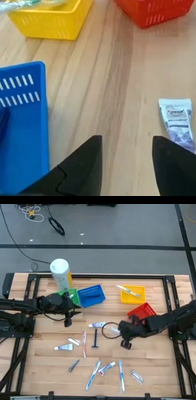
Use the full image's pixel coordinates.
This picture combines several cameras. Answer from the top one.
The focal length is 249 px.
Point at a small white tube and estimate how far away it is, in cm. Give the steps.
Pixel: (174, 119)
Endpoints: (164, 126), (191, 125)
Size in the image = √((191 - 164)² + (126 - 125)²) = 27 px
Actual size ≈ 2.8 cm
Depth = focal length · actual size / size in the image = 249 · 2.8 / 27 = 25.8 cm
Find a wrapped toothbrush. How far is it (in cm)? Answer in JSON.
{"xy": [24, 2], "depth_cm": 35.6}
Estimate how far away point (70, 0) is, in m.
0.44
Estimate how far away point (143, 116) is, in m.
0.28
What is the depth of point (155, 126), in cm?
27.6
